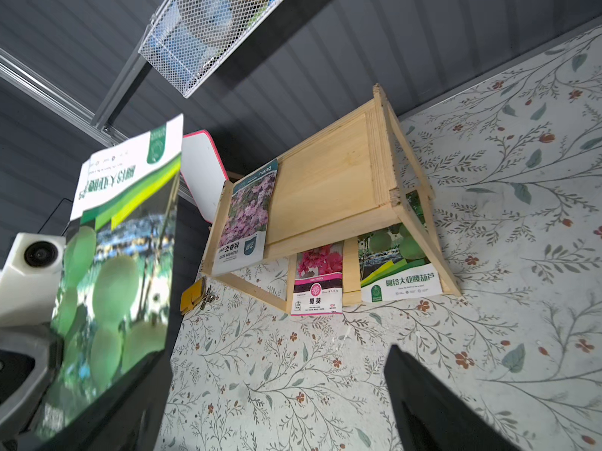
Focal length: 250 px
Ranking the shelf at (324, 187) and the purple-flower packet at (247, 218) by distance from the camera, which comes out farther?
the purple-flower packet
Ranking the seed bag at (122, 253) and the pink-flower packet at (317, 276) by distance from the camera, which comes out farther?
the pink-flower packet
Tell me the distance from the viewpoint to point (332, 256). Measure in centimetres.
51.7 centimetres
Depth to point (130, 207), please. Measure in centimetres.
15.2 centimetres
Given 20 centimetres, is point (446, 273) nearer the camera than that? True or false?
false
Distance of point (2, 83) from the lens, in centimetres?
57.3 centimetres
